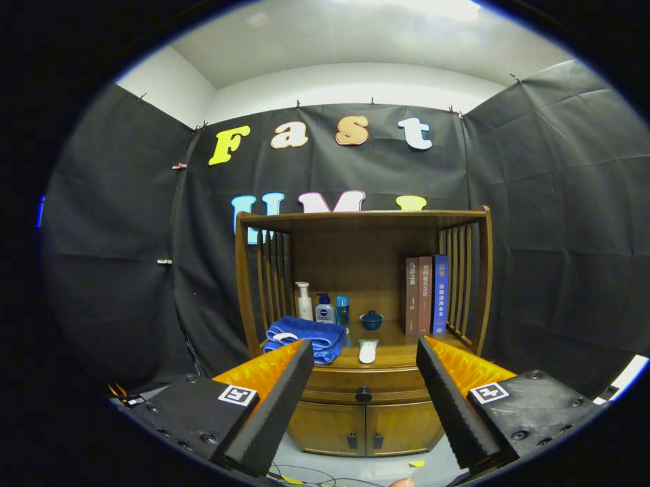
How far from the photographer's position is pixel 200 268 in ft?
3.879

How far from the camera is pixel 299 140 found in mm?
1197

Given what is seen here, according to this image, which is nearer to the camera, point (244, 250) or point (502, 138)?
point (244, 250)

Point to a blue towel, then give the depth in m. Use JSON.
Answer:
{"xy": [323, 333], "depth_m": 0.507}

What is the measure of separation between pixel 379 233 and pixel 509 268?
669 mm

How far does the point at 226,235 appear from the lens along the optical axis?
3.853ft

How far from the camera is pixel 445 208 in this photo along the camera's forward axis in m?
1.034

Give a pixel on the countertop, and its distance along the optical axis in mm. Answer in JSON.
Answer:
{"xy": [393, 355], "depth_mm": 456}

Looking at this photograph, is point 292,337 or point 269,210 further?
point 269,210

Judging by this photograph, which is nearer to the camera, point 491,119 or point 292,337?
point 292,337

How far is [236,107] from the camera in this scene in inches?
52.35

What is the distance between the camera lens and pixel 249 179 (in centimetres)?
120.0

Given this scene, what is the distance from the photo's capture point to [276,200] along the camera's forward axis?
1169 mm

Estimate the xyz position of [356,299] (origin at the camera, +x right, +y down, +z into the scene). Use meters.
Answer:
(0.106, 0.228, 0.750)

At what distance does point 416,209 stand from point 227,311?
1.244m

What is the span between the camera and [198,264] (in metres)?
1.183

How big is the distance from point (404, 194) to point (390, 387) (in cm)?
100.1

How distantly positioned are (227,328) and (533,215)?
68.88 inches

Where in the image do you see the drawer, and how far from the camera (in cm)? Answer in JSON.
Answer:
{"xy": [365, 387], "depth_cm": 38.9}

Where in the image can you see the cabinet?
(365,426)

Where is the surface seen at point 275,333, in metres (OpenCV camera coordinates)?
(-0.126, 0.244, 0.484)
